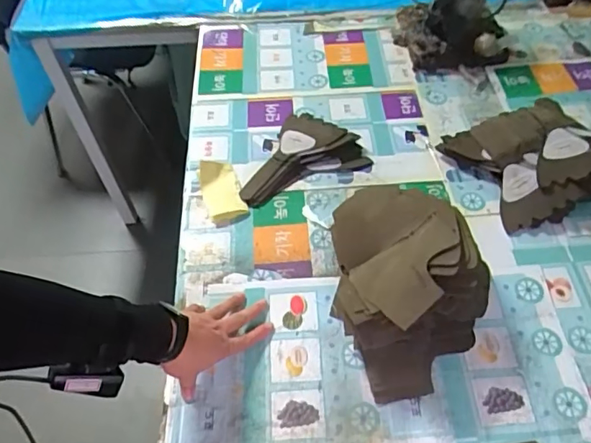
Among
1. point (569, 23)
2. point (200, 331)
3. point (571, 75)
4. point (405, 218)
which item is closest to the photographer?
point (200, 331)

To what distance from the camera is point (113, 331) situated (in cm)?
50.8

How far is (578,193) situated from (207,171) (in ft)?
1.982

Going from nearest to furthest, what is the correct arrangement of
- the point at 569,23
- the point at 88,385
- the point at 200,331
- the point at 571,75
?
the point at 88,385 → the point at 200,331 → the point at 571,75 → the point at 569,23

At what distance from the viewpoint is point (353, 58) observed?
44.98 inches

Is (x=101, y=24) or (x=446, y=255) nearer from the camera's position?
(x=446, y=255)

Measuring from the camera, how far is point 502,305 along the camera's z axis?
2.386 feet

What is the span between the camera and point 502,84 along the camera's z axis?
3.442ft

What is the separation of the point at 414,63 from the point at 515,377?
0.670 metres

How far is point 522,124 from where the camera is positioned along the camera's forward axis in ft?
3.053

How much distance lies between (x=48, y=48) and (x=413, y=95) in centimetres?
91.6

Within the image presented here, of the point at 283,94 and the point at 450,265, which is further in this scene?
the point at 283,94

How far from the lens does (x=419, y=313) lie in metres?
0.595

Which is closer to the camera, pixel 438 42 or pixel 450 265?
pixel 450 265

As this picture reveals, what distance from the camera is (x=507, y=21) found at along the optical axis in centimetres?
122.8

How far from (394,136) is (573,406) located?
0.528 metres

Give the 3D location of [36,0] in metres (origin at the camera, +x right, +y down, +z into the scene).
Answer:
(-0.658, -0.562, 1.344)

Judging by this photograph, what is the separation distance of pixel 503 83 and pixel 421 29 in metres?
0.210

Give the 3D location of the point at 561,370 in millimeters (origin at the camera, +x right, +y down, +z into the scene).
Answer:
(345, 193, 665)

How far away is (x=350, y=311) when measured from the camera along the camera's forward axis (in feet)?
2.064

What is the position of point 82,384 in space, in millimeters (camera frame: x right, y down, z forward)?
(-212, 163, 527)

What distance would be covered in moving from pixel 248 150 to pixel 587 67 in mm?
739

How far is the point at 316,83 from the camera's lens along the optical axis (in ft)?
3.481
